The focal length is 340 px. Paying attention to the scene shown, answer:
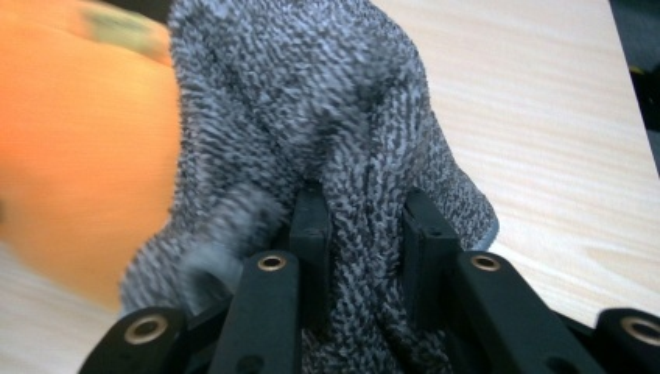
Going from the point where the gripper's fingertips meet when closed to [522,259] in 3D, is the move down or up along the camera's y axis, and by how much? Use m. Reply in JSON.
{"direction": "down", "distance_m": 0.034}

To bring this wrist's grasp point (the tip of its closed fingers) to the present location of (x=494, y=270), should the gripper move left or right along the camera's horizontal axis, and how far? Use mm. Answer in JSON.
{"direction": "right", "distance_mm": 25}

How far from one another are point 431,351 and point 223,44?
0.308 ft

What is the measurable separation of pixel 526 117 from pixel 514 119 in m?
0.011

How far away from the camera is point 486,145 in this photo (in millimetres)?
244

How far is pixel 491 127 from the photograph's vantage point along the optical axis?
0.833ft

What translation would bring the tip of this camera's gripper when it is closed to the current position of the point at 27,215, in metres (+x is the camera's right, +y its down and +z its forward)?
(-0.124, 0.002, 0.016)

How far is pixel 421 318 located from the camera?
0.080m

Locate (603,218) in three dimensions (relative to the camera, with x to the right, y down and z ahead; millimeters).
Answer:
(179, 20, 218)

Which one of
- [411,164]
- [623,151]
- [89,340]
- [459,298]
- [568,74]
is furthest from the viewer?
[568,74]

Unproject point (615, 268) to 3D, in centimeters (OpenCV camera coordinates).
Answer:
(17.2, 4.8, 20.0)

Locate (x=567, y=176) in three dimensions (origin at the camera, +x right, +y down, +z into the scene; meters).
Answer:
(0.167, -0.008, 0.234)

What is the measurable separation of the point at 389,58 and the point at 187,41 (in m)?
0.054

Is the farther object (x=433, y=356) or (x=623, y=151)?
(x=623, y=151)

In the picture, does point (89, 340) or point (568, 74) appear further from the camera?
point (568, 74)

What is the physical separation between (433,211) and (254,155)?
0.049m

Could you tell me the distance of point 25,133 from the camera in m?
0.123

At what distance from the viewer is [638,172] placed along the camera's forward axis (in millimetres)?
239

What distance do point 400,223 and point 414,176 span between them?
0.017 meters

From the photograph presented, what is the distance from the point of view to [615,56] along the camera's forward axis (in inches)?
12.14

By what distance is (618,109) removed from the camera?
271 mm

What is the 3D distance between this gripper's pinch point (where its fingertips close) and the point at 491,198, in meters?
0.146

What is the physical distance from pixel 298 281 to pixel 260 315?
11 millimetres

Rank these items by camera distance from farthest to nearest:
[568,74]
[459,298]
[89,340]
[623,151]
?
1. [568,74]
2. [623,151]
3. [89,340]
4. [459,298]

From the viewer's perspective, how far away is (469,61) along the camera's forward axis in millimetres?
294

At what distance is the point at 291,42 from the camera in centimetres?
8.7

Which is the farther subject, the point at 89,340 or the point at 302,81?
the point at 89,340
